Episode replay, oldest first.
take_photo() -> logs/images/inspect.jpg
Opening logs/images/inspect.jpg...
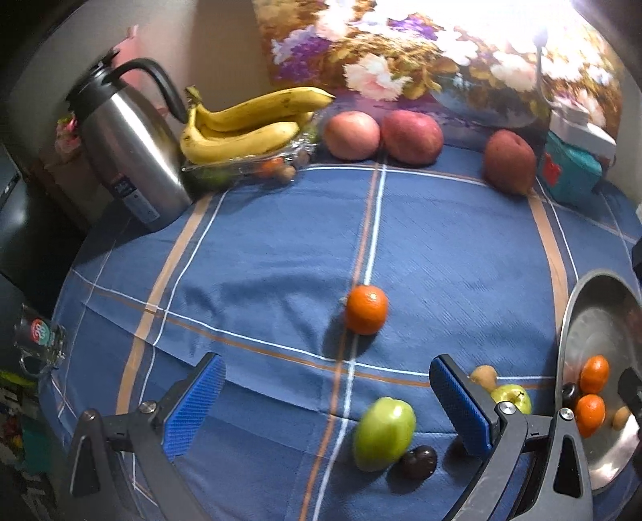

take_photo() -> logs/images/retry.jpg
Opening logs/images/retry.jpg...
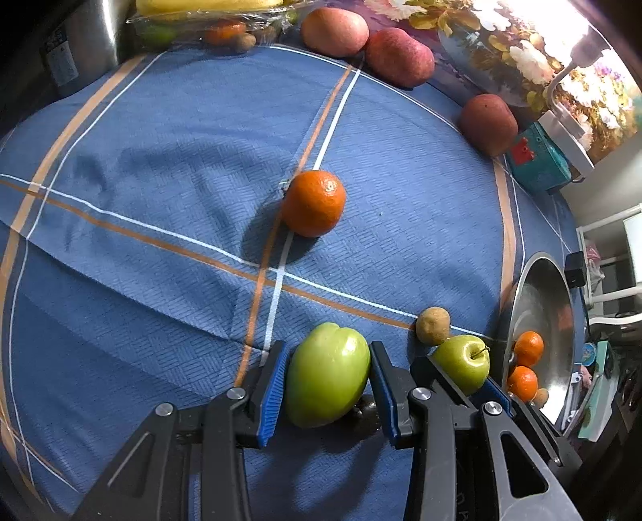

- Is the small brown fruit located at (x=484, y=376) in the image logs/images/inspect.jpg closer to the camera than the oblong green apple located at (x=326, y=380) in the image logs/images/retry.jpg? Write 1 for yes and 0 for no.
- 0
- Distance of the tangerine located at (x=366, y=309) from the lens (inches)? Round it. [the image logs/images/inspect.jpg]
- About 7 inches
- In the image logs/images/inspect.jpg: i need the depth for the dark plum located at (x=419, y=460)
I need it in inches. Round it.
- About 5 inches
